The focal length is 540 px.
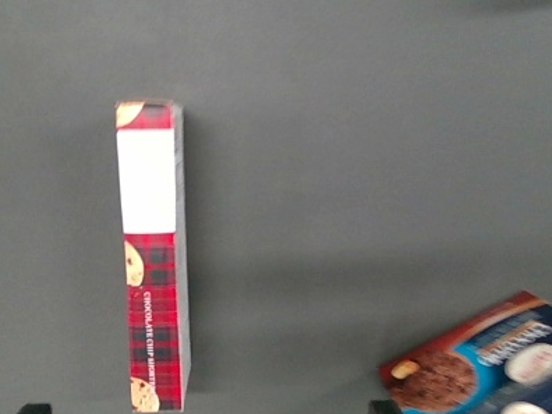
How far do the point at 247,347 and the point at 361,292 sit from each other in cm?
11.6

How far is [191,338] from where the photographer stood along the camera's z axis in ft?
1.600

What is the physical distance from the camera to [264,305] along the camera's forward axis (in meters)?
0.487

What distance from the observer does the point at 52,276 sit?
47.0cm

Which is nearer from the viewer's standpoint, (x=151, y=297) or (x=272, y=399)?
(x=151, y=297)

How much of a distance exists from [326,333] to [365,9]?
0.281 m

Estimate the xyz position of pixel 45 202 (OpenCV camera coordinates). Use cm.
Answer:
(-20.0, -0.4, 45.9)

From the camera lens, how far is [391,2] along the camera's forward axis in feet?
1.472

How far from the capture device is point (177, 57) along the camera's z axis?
17.52 inches

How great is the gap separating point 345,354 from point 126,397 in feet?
0.685

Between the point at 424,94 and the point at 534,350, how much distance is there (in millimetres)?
221

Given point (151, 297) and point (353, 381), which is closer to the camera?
point (151, 297)

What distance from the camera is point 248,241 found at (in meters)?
0.476

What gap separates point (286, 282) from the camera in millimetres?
485

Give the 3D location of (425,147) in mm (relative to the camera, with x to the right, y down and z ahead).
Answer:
(127, -51, 470)

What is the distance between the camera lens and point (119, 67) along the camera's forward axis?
444 mm

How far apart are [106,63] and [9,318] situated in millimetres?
245

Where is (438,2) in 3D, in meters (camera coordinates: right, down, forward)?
(0.131, -0.165, 0.451)

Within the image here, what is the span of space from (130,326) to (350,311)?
0.652 feet

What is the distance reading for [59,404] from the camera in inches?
19.29
